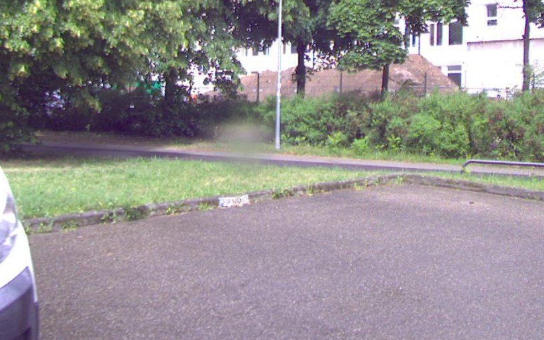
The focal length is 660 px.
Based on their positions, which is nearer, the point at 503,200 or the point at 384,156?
the point at 503,200

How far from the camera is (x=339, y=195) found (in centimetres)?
986

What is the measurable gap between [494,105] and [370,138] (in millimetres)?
3419

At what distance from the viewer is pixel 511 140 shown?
15654mm

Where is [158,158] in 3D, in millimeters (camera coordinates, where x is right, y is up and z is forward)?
(-2658, 261, 15372)

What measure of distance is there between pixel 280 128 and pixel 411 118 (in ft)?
11.4

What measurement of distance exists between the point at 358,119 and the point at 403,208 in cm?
942

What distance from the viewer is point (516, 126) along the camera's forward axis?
15.7m

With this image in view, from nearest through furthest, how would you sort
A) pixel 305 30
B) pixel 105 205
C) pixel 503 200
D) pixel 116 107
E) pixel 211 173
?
pixel 105 205 < pixel 503 200 < pixel 211 173 < pixel 305 30 < pixel 116 107

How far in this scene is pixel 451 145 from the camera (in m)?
16.1

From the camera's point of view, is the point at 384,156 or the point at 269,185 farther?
the point at 384,156

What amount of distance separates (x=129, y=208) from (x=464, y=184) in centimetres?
566

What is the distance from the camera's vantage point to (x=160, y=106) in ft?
68.9

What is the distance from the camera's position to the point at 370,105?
1772 centimetres

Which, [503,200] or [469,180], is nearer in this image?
[503,200]

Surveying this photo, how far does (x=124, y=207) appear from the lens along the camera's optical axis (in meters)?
8.11

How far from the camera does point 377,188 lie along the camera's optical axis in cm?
1078

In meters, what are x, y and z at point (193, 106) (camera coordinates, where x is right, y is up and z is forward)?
(-2.51, 1.94, 20.69)

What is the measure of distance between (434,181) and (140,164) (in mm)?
5756

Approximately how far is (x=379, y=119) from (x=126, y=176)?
855 cm

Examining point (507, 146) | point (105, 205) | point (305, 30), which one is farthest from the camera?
point (305, 30)

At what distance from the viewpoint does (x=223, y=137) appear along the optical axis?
21288 mm

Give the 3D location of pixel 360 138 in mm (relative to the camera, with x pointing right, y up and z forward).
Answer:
(2507, 874, 18703)
